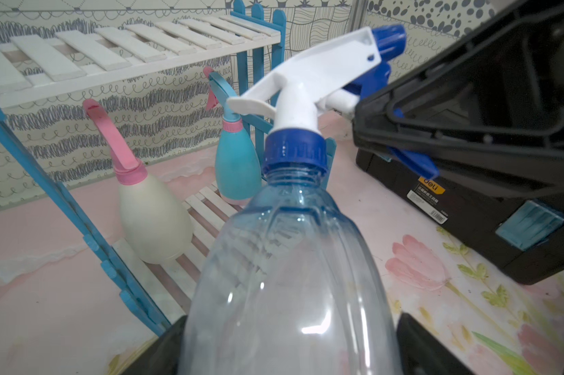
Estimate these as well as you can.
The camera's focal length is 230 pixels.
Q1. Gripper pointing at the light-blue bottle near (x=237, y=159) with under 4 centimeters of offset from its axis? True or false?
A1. false

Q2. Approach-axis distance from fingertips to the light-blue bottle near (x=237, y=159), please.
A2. 11.8 inches

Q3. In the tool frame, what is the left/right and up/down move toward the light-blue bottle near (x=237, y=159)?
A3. 3.7 inches left / 1.2 inches down

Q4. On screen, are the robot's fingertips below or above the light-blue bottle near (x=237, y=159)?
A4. below

